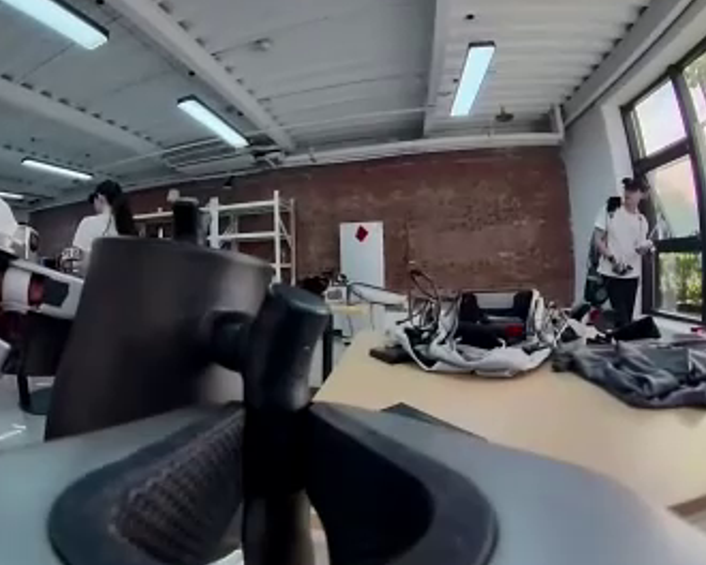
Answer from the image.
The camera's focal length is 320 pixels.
The spot at pixel (x=388, y=67) closer than 4 meters to the lens? True or false? true
Checking: how far is the spot at pixel (x=523, y=272) from the spot at pixel (x=505, y=168)? No need to be exact. roughly 1.4 meters
What is the distance between the camera and the spot at pixel (x=146, y=148)? No need to be exact. roughly 3.7 meters
Is the spot at pixel (x=298, y=41) or is the spot at pixel (x=377, y=242) the farther one from the camera? the spot at pixel (x=377, y=242)
Which of the spot at pixel (x=505, y=168) and the spot at pixel (x=469, y=71) is at the front, depth-wise? the spot at pixel (x=469, y=71)
What's the distance between the spot at pixel (x=377, y=242) and the spot at pixel (x=388, y=67)? No need to be exact. roughly 1.9 meters
I need to know if the spot at pixel (x=523, y=272) is closer than 6 meters to the camera. True or false? true
